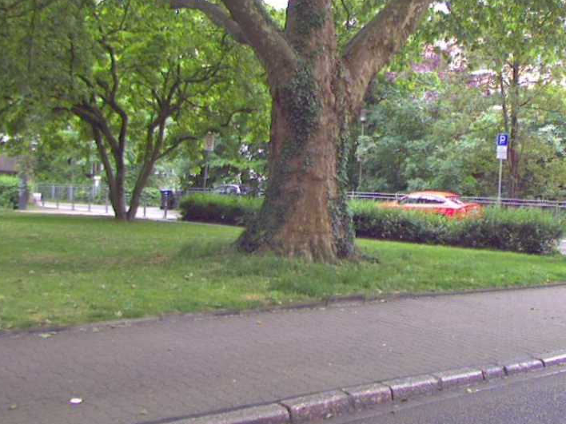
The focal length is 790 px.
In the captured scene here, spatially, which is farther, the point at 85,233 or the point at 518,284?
the point at 85,233

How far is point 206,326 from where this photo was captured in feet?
26.7

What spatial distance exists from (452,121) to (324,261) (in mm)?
26166

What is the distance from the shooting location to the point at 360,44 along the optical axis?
13.0 meters

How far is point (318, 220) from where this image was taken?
12268 millimetres

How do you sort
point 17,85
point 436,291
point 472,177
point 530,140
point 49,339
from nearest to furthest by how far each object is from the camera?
point 49,339 < point 436,291 < point 17,85 < point 530,140 < point 472,177

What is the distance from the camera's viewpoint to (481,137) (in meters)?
37.9

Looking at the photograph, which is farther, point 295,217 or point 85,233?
point 85,233

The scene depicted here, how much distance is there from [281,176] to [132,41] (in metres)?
16.0

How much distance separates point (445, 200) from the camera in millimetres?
28484

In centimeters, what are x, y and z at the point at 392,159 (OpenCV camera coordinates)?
(491, -227, 3541)

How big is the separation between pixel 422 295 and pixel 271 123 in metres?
3.57

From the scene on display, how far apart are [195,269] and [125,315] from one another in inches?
115

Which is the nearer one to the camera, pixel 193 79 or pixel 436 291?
pixel 436 291

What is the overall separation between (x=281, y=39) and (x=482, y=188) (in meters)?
25.2

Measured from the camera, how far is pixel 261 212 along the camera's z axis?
12463 millimetres

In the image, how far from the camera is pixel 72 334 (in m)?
7.52

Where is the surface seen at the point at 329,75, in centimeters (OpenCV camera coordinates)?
(72, -206, 1236)

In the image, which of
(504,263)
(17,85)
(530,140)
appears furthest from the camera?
(530,140)

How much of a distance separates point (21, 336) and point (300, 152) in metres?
5.96

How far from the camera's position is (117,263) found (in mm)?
11769

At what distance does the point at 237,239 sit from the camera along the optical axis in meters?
12.4

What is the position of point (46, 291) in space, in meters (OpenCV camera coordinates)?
(-2.66, 0.87, 8.95)
